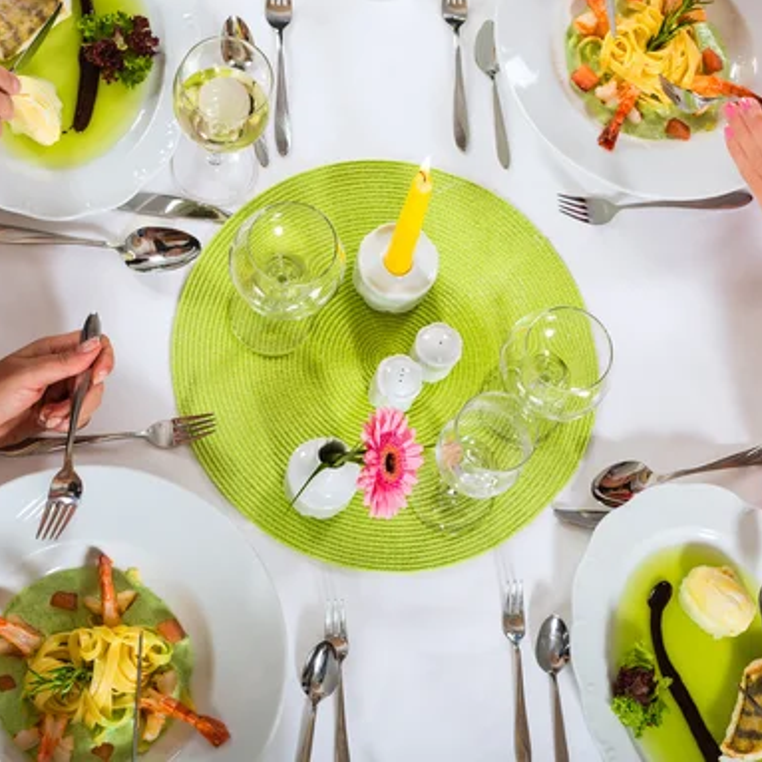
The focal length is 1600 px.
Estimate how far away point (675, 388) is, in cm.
140.3
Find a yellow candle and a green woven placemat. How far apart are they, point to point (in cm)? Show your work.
Yellow candle: at (410, 223), depth ≈ 125.1 cm
Green woven placemat: at (351, 357), depth ≈ 136.2 cm
Offset in the image plane ≈ 11.6 cm
Depth offset = 136.2 - 125.1 = 11.1 cm
Distance = √(offset in the image plane² + depth offset²) = √(11.6² + 11.1²) = 16.1 cm
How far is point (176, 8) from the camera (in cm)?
138.2
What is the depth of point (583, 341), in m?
1.381
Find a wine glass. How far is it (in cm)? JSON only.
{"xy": [219, 120], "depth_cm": 132.5}
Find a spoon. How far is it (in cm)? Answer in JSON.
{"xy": [132, 249], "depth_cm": 133.2}
